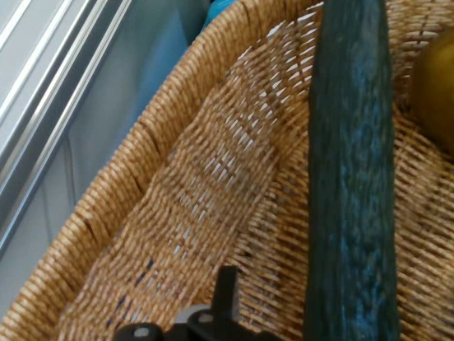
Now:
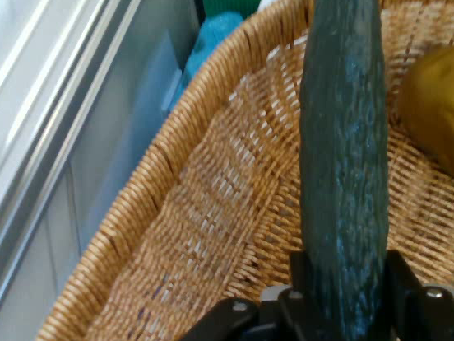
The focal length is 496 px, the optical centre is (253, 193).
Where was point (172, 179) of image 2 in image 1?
[158, 160]
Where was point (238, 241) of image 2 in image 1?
[231, 229]
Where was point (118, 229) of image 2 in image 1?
[95, 211]
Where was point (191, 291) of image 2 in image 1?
[177, 279]
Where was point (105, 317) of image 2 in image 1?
[80, 305]
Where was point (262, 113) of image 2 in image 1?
[262, 93]
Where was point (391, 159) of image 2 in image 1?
[398, 148]
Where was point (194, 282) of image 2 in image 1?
[181, 271]
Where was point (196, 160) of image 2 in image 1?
[187, 140]
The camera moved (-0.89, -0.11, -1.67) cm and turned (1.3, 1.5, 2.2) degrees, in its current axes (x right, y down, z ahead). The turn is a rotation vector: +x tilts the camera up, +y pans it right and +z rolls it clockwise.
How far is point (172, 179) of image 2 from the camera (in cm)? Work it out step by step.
Same point in image 1: (158, 160)
Lens distortion: small
With the camera's turn undone = (158, 160) rotated by (-1.3, -1.5, -2.2) degrees = (144, 175)
Disparity in x = 144 − 172 = -28 px
Pixels from centre = 144 − 253 = -109 px
Depth = (focal length × move right − pixels from centre × move ahead) / disparity = (496 × (-0.89) − (-109) × (-1.67)) / (-28) = (-441.44 − 182.03) / (-28) = -623.47 / (-28) = 22.3 cm
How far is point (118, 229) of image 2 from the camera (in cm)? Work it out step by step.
Same point in image 1: (95, 211)
Lens distortion: small
With the camera's turn undone = (95, 211) rotated by (-1.3, -1.5, -2.2) degrees = (81, 229)
Disparity in x = 81 − 118 = -37 px
Pixels from centre = 81 − 253 = -172 px
Depth = (focal length × move right − pixels from centre × move ahead) / disparity = (496 × (-0.89) − (-172) × (-1.67)) / (-37) = (-441.44 − 287.24) / (-37) = -728.68 / (-37) = 19.7 cm
